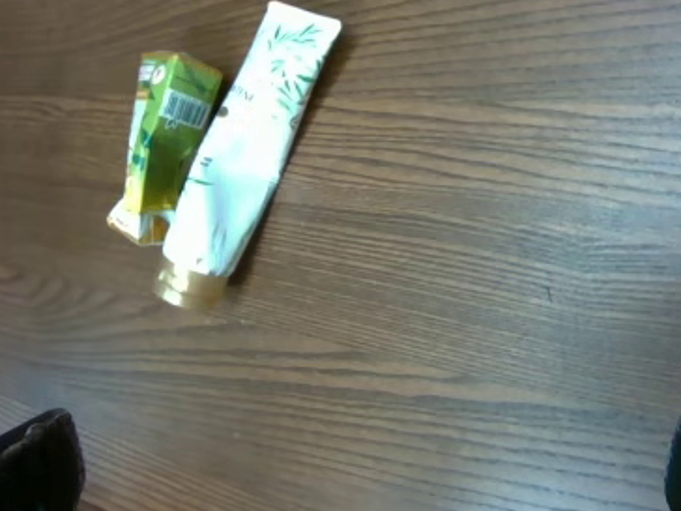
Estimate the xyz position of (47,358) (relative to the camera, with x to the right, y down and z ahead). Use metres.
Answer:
(-0.262, 0.092, 0.563)

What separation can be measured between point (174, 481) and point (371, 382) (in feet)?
0.650

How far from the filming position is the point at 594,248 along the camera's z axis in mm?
325

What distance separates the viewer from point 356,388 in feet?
1.323

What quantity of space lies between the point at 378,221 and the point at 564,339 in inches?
5.25

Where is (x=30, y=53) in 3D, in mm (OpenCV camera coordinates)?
(-287, -188, 565)

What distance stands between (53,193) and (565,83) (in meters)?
0.445

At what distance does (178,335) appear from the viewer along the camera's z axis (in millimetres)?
481

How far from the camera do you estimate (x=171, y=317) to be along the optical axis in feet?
1.589

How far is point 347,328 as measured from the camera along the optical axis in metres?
0.405

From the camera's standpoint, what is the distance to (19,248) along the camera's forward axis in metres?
0.579

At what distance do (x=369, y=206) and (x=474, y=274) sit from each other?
8.2 cm

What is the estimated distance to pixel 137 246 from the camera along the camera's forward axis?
1.643 feet

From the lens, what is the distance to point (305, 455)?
42.5cm

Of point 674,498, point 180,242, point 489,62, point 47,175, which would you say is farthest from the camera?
point 47,175

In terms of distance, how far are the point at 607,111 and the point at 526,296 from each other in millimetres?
112

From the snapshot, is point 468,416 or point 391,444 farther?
point 391,444

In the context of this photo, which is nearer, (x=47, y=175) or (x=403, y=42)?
(x=403, y=42)

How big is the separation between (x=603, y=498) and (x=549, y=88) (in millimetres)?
227

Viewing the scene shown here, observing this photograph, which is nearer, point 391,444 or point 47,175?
point 391,444

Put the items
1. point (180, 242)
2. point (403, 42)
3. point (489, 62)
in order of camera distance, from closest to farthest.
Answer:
point (489, 62) < point (403, 42) < point (180, 242)

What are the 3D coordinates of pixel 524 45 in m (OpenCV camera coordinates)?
(0.107, -0.121, 0.339)

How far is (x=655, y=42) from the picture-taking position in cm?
30.4
